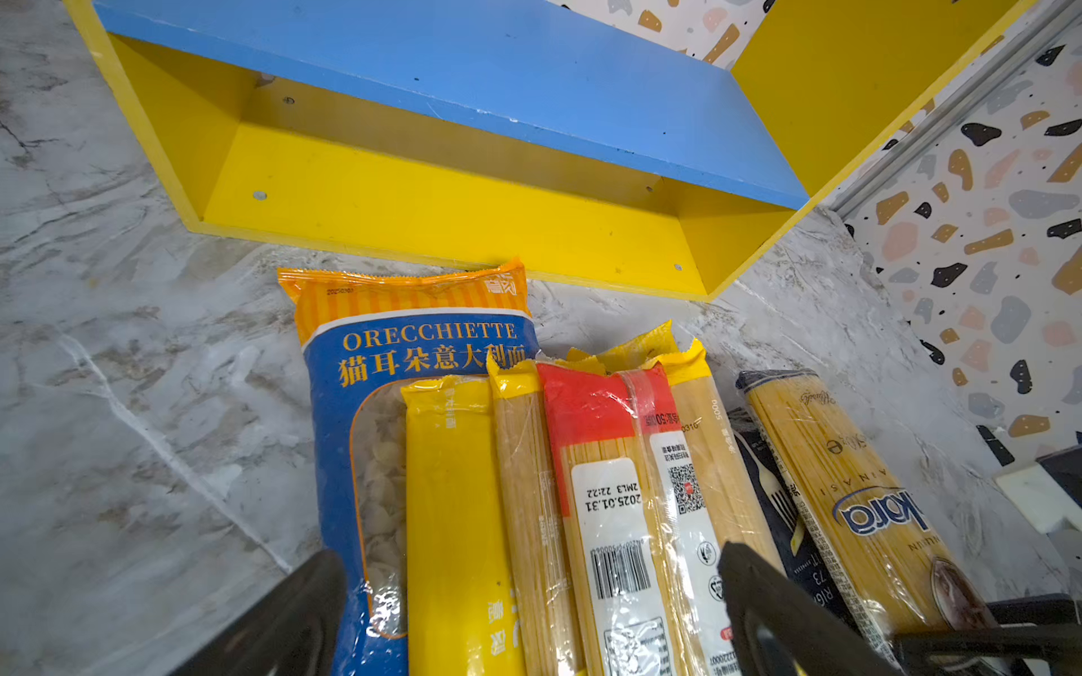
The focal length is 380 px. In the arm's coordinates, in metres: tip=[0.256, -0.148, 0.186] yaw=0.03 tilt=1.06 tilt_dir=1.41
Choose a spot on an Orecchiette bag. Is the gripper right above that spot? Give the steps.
Orecchiette bag: at (362, 381)
Where the gripper would land: (453, 595)
Offset right in the picture ≈ -0.064 m
Offset up in the picture ≈ 0.102 m
Picture right, in the arm's axes = (cos(yaw), sin(yaw)) = (cos(0.03), sin(0.03)) = (1.000, 0.030)
Picture up, in the arm's axes = (-sin(yaw), cos(yaw)) = (-0.030, 1.000)
Move = offset right × picture right + offset up × picture up = -0.064 × (1.000, 0.030) + 0.102 × (-0.030, 1.000) = (-0.067, 0.100) m
Target = tip + move = (0.256, -0.148) + (-0.067, 0.100) = (0.189, -0.048) m
Distance to move = √((-0.067)² + 0.100²) = 0.120 m
Lined up (within 0.02 m)? 0.120 ≥ 0.02, so no
